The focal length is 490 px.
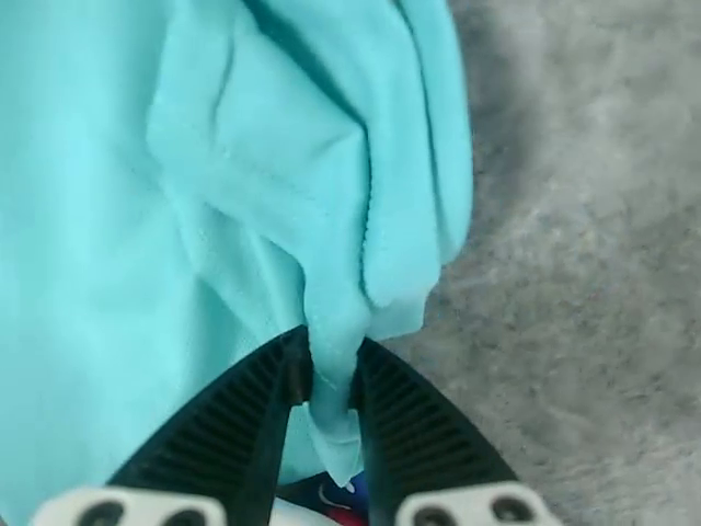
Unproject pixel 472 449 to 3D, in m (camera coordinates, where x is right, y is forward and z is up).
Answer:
(0.020, 0.089, -0.033)

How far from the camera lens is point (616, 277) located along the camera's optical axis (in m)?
0.144

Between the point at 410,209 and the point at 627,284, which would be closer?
the point at 410,209

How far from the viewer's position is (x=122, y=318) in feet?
0.490

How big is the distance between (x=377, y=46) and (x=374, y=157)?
0.080ft

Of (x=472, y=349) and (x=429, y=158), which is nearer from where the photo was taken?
(x=429, y=158)

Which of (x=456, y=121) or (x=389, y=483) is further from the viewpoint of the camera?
(x=456, y=121)

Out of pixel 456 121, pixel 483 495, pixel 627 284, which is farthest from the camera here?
pixel 627 284

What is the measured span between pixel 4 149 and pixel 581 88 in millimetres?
148

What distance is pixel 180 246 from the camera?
137 mm

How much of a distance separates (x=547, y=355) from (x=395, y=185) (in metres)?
0.079

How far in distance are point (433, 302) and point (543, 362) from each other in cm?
4.2

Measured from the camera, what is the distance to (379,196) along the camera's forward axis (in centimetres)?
12.2

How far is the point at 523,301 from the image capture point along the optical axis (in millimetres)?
149

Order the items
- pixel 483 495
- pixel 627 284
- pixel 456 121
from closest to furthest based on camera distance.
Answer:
pixel 483 495, pixel 456 121, pixel 627 284

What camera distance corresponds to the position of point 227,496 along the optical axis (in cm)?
7.9

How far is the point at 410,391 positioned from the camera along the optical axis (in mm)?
105

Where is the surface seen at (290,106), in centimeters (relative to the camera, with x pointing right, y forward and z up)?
(-1.7, 11.8, 3.7)

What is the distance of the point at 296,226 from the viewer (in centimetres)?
13.0

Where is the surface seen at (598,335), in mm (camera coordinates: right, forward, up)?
(73, 153, -22)

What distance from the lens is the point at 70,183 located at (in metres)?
0.132

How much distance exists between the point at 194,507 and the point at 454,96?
0.310 feet

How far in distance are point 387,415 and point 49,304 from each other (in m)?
0.112
